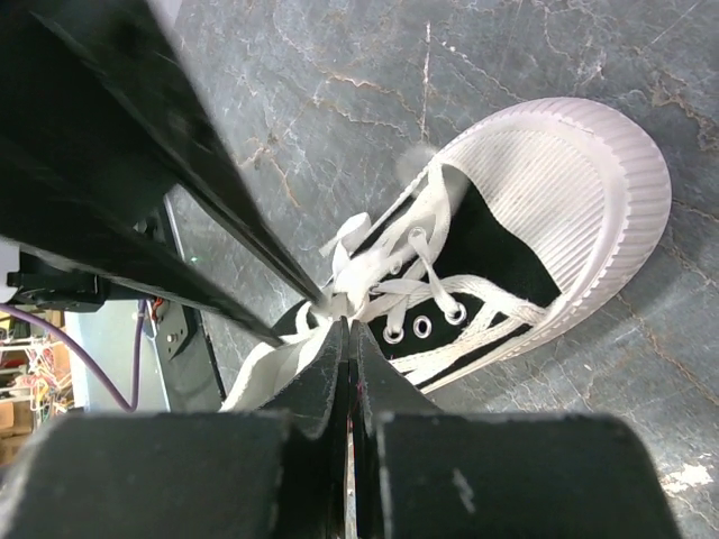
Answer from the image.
In this image, the depth of point (442, 282) is roughly 172 mm.
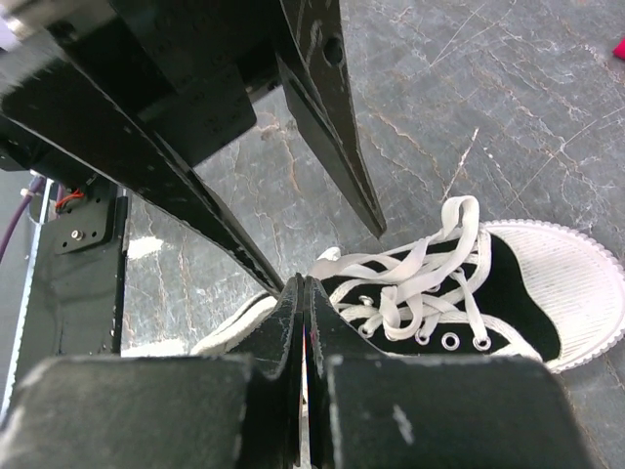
In this image, the depth of point (290, 229) is roughly 314 mm.
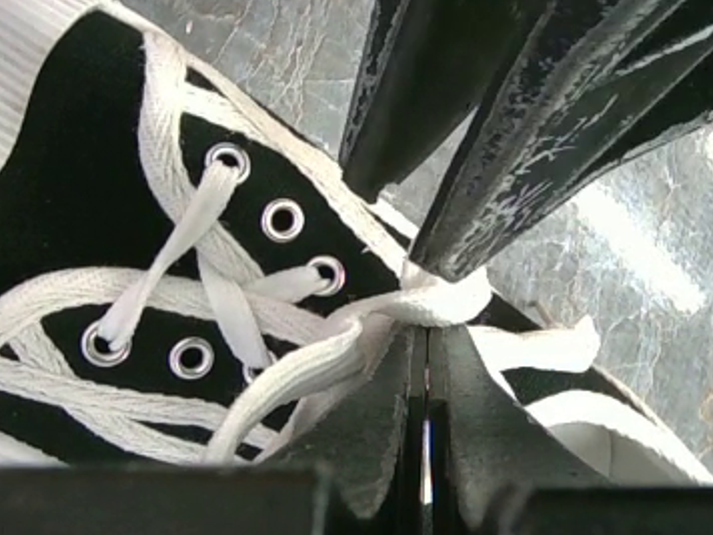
In this image, the depth of point (355, 309) is roughly 141 mm.
